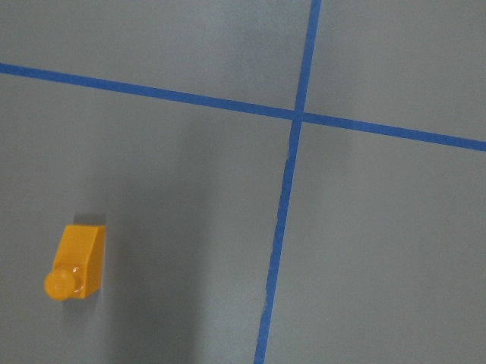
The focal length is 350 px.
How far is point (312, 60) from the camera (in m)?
0.362
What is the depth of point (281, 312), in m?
0.351
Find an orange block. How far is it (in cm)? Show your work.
Location: (74, 277)
Endpoints: (71, 297), (77, 225)
Size in pixels = √((77 - 71)² + (297 - 225)²) = 72 px
Real size ≈ 6.6 cm
Depth = focal length × real size / size in pixels = 350 × 6.6 / 72 = 32.1 cm
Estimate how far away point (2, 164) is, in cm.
35.0
